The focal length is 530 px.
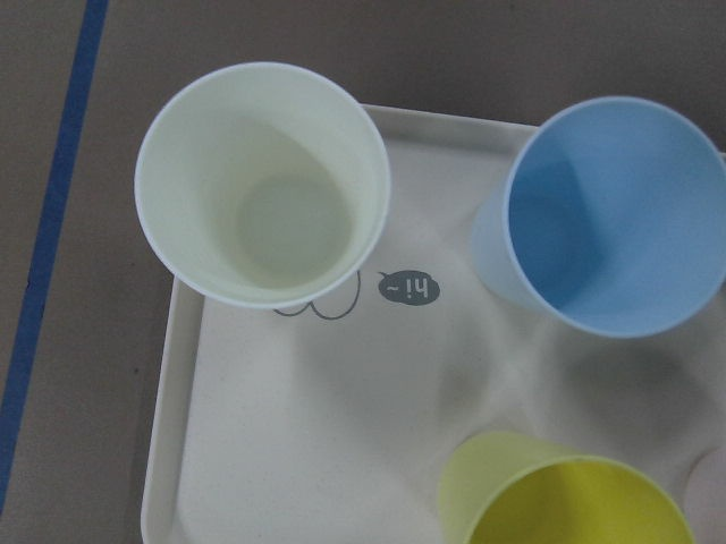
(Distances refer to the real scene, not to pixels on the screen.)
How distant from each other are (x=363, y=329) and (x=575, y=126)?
12.1 centimetres

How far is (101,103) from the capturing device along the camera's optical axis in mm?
243

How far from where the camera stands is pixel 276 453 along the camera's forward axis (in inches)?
9.28

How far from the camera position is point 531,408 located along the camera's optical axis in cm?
24.4

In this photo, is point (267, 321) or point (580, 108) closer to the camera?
point (580, 108)

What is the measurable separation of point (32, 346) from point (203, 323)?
7.6 centimetres

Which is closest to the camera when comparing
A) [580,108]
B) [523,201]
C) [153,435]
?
[580,108]

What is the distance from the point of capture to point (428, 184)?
9.73 inches

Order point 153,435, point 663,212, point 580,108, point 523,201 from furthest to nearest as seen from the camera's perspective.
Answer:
point 523,201
point 153,435
point 663,212
point 580,108

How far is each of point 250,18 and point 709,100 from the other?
0.23m

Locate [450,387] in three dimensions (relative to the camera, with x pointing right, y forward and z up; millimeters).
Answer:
(40, 242, -51)

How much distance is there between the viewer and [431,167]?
248mm

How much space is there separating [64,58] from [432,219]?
0.19 m

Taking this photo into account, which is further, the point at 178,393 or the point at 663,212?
the point at 178,393

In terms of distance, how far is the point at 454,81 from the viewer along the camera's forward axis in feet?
0.83

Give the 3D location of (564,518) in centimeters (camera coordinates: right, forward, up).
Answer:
(8.7, 22.9, -10.6)

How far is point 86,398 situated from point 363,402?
4.84 inches

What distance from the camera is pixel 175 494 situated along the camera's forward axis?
231 millimetres

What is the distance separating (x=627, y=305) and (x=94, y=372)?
22.2cm

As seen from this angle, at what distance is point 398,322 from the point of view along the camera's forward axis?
243 mm

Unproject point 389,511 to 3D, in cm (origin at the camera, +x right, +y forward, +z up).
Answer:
(1.2, 23.7, -10.6)

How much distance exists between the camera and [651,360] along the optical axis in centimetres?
24.8
